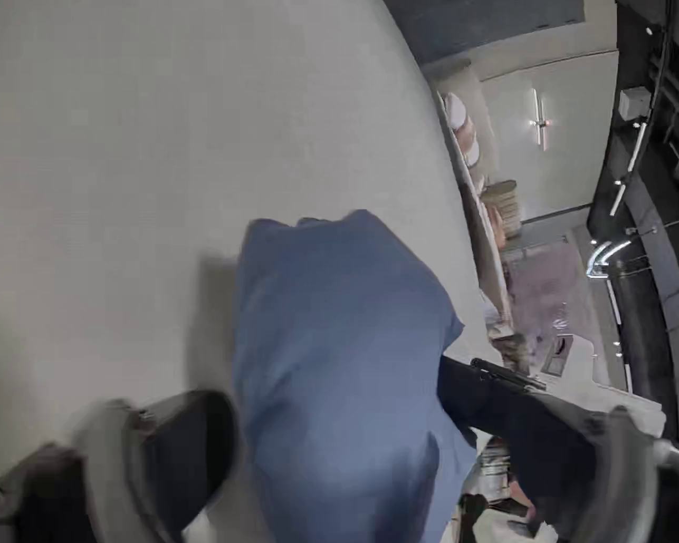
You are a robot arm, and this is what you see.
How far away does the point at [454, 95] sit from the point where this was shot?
roughly 2507 mm

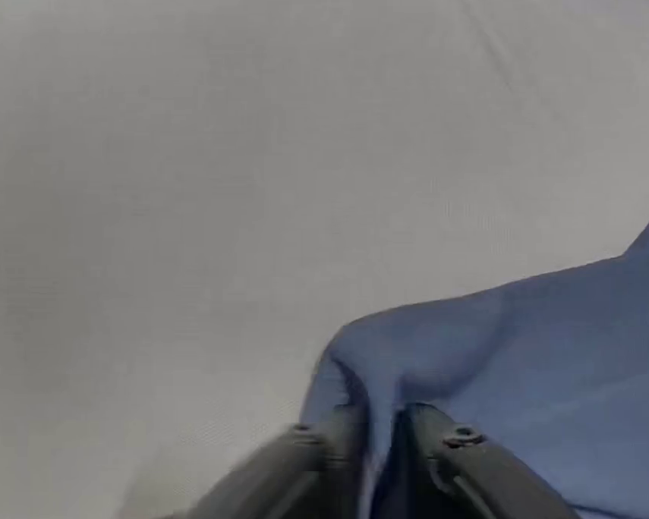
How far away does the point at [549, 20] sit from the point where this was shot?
roughly 288 mm

